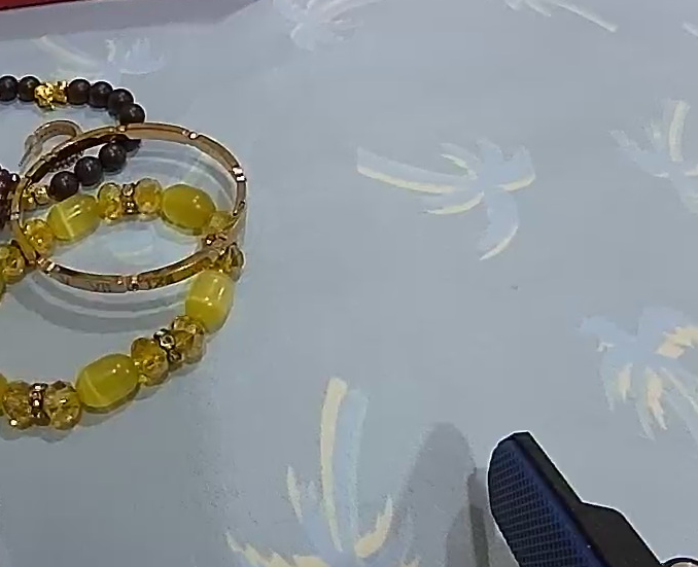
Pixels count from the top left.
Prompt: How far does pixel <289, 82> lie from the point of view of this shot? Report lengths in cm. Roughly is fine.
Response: Looking through the camera, pixel <289, 82> is about 19 cm away.

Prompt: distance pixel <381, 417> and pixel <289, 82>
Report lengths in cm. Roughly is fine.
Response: The estimated distance from pixel <289, 82> to pixel <381, 417> is 11 cm.

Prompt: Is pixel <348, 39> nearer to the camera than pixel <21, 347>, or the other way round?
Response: Between pixel <21, 347> and pixel <348, 39>, the one that comes first in depth is pixel <21, 347>.

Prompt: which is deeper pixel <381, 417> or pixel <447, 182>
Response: Between pixel <381, 417> and pixel <447, 182>, the one lying at greater depth is pixel <447, 182>.

